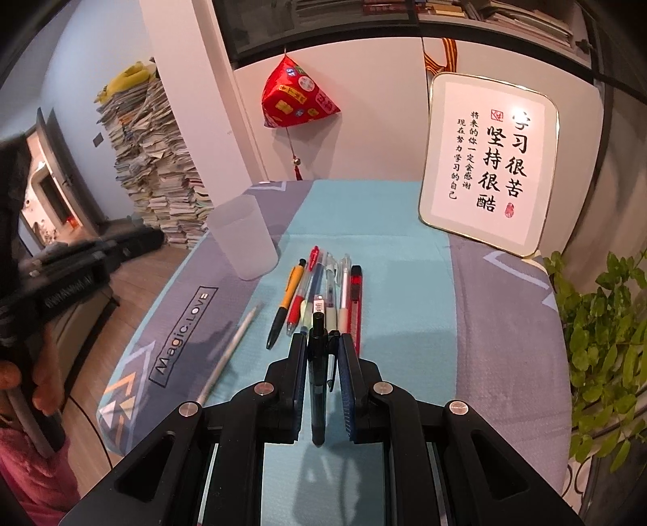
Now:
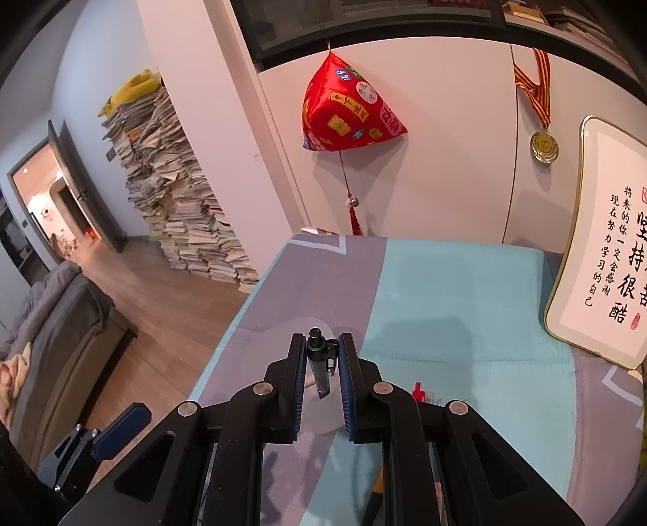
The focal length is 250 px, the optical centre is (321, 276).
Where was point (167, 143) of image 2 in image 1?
[156, 125]
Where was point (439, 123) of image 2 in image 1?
[364, 102]
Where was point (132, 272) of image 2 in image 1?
hidden
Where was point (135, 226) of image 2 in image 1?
[117, 209]
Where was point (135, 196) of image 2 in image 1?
[122, 175]
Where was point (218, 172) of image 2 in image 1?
[199, 147]
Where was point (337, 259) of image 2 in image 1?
[278, 194]
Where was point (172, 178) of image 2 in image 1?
[158, 156]
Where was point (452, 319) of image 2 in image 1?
[347, 216]
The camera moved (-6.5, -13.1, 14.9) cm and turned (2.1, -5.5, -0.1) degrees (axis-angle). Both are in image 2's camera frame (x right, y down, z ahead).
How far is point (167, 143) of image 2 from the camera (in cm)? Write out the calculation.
In image 1: (156, 125)
Lens distortion: too large to triangulate
Depth ≈ 69.2 cm
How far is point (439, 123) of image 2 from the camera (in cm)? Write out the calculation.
In image 1: (364, 102)
Lens distortion: too large to triangulate
Depth ≈ 37.0 cm
